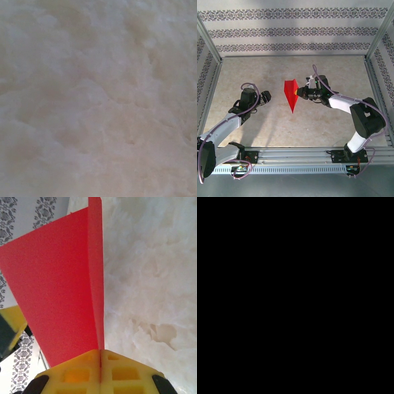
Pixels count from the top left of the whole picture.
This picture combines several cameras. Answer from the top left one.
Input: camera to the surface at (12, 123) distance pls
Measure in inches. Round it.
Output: 8
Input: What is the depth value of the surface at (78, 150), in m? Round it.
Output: 0.23
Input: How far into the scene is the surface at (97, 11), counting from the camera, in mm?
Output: 306
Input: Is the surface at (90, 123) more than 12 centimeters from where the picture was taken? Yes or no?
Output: yes
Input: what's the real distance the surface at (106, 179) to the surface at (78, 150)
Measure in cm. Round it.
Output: 4
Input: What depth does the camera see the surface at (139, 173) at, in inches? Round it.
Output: 10
